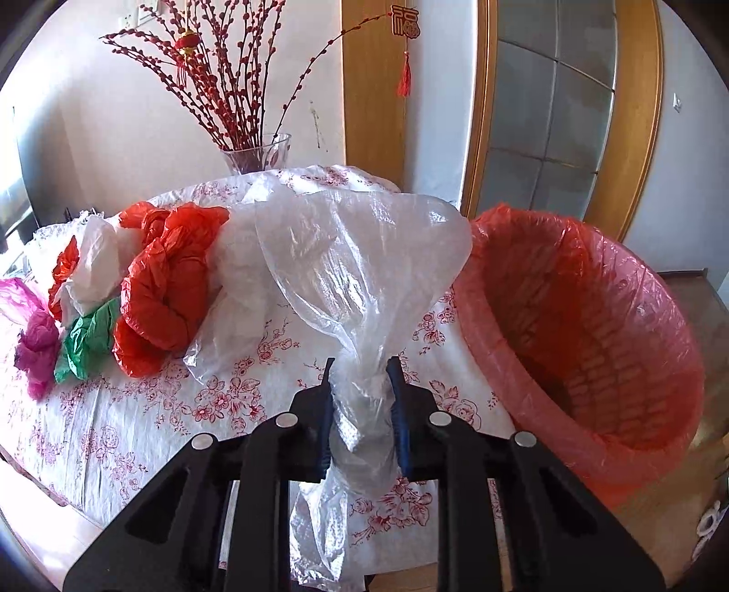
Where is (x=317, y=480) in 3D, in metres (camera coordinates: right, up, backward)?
(-0.013, -0.051, -0.065)

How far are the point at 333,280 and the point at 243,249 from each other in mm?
95

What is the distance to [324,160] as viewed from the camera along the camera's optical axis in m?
0.718

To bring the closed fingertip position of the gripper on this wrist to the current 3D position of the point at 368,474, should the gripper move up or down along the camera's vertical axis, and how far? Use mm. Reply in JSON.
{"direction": "down", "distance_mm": 31}

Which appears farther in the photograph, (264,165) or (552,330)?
(264,165)

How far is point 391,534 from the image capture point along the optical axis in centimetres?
8.6

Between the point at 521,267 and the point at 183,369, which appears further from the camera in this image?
the point at 521,267

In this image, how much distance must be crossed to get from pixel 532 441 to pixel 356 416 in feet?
0.201

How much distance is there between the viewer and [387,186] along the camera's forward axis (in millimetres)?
315

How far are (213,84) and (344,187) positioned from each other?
0.290 metres

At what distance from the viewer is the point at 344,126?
642mm

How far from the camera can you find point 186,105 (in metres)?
0.324

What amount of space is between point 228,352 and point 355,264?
90 millimetres

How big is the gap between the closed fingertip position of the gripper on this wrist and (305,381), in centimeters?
3.6

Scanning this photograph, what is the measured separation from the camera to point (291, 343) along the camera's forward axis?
0.161 meters

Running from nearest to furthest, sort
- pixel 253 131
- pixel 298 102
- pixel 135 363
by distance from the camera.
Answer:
1. pixel 135 363
2. pixel 253 131
3. pixel 298 102

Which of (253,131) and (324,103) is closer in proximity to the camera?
(253,131)

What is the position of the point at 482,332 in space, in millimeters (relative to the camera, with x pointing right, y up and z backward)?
(67, -20, -147)

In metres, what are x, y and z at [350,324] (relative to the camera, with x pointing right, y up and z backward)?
(-0.005, -0.011, -0.113)

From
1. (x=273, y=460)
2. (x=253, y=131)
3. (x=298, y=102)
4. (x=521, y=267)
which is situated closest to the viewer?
(x=273, y=460)

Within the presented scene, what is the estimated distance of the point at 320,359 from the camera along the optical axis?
0.154m

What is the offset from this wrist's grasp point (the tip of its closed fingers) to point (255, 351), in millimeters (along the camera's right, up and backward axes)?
(-65, 3, -26)

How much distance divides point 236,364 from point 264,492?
11.1cm

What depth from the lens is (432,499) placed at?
98 millimetres

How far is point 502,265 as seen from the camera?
0.809 ft

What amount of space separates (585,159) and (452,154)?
0.955 meters

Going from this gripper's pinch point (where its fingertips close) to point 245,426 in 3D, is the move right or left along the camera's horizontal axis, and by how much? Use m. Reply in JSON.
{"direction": "left", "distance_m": 0.060}
